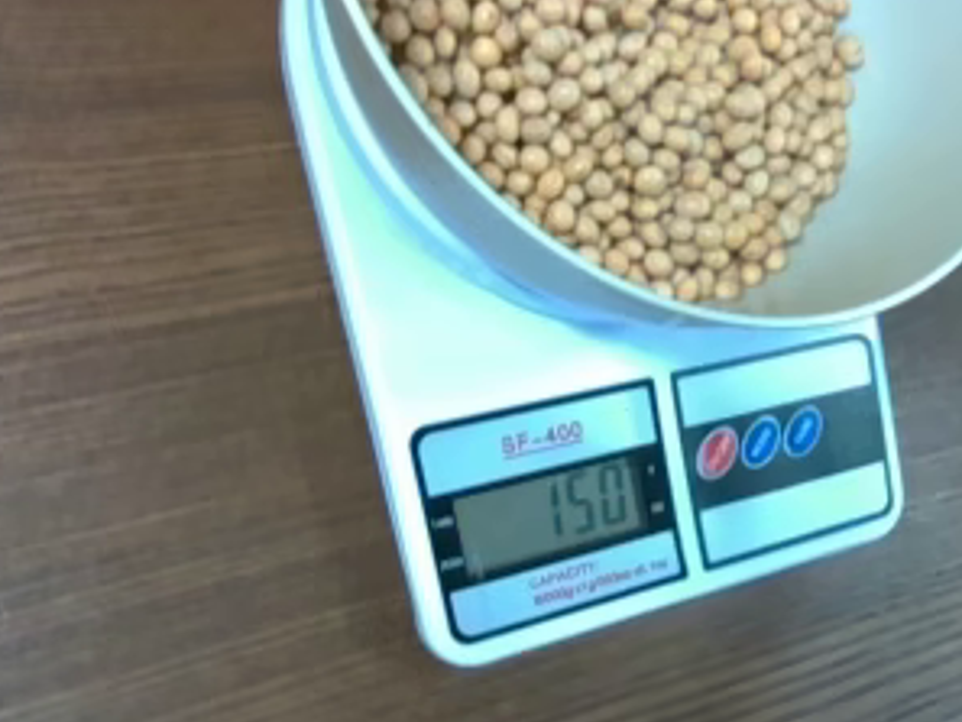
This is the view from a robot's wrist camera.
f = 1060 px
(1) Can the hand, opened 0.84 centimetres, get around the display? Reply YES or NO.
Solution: NO
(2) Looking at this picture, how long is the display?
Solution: Approximately 4.8 centimetres
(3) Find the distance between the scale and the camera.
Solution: Approximately 27.9 centimetres
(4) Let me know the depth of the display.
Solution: Approximately 27.0 centimetres
